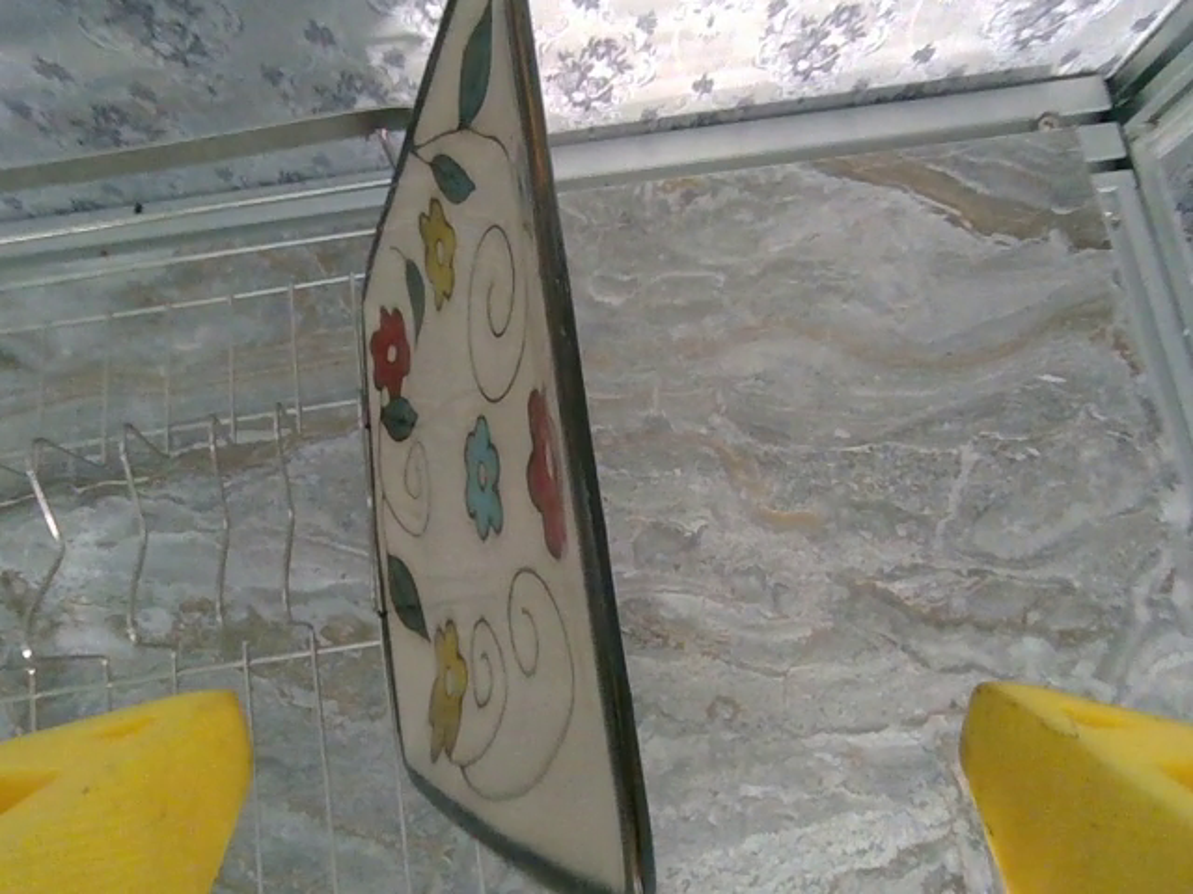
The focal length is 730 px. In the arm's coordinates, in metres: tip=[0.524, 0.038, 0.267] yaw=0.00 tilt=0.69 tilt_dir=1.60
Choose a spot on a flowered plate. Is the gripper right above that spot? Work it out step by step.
Flowered plate: at (474, 559)
Going straight down, the gripper lands at: (611, 703)
Error right in the image ≈ -0.042 m
Error up in the image ≈ 0.033 m
Image right, in the arm's axes = (cos(yaw), sin(yaw)) = (cos(0.00), sin(0.00)) = (1.000, 0.000)
Image up, in the arm's axes = (-sin(yaw), cos(yaw)) = (0.000, 1.000)
Move = error right × image right + error up × image up = -0.042 × (1.000, 0.000) + 0.033 × (0.000, 1.000) = (-0.042, 0.033) m
Goal = tip + move = (0.524, 0.038) + (-0.042, 0.033) = (0.482, 0.071) m
Length of the move = √((-0.042)² + 0.033²) = 0.053 m
Lined up (within 0.02 m)? 0.053 ≥ 0.02, so no
